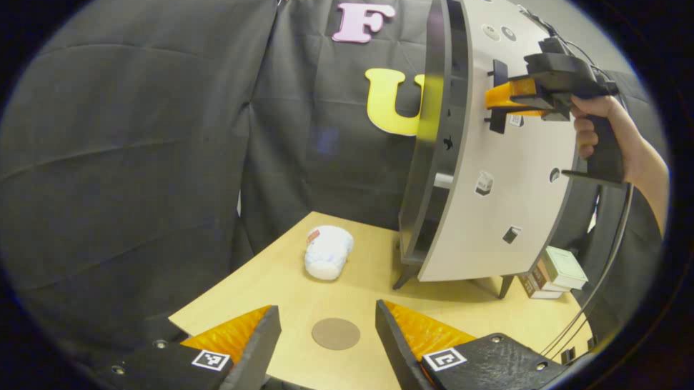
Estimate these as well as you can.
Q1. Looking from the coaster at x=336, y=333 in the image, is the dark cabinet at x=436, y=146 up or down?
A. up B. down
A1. A

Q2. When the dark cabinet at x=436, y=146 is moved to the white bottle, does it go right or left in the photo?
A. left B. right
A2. A

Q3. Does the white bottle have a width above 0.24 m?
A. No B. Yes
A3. A

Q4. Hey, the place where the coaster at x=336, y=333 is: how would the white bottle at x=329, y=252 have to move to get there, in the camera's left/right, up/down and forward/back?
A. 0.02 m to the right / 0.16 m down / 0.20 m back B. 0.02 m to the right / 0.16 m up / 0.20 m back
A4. A

